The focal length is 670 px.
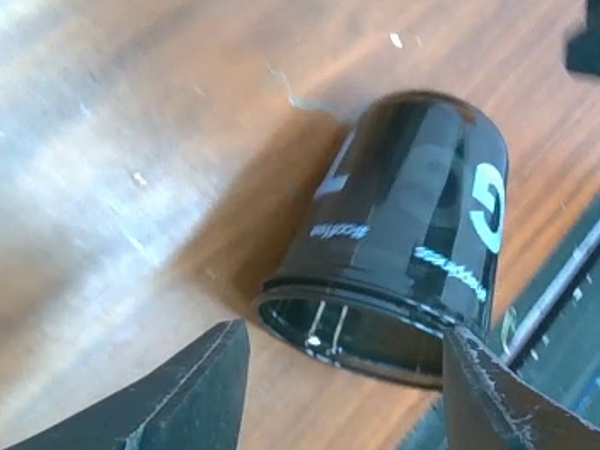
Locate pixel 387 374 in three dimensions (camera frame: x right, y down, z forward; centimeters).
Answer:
(3.5, 6.0, 26.4)

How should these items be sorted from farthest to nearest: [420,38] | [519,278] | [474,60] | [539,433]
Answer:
[519,278]
[474,60]
[420,38]
[539,433]

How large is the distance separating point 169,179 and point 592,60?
0.147 metres

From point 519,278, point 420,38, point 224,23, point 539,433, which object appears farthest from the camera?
point 519,278

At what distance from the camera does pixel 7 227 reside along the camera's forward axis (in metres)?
0.211

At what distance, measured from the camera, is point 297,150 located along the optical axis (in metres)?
0.274

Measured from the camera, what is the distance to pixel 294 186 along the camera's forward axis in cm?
27.3

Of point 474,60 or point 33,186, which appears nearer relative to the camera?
point 33,186

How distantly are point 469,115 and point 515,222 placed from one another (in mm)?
131

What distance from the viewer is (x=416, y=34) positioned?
1.023 ft

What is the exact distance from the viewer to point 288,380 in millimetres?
276

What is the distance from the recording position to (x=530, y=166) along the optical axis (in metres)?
0.372

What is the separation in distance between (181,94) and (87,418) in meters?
0.166

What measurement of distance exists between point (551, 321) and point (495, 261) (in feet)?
0.586

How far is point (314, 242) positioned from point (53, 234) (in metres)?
0.083

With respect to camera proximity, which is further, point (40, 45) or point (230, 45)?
point (230, 45)

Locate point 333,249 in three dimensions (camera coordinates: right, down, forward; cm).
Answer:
(1.1, 0.8, 22.1)

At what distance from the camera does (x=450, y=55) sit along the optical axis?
0.327 metres

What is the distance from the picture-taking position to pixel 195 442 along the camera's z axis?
0.347ft

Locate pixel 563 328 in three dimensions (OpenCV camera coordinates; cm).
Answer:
(16.3, 6.4, 39.5)

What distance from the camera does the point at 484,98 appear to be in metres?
0.344

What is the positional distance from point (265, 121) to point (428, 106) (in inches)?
2.52

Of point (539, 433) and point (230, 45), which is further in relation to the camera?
point (230, 45)
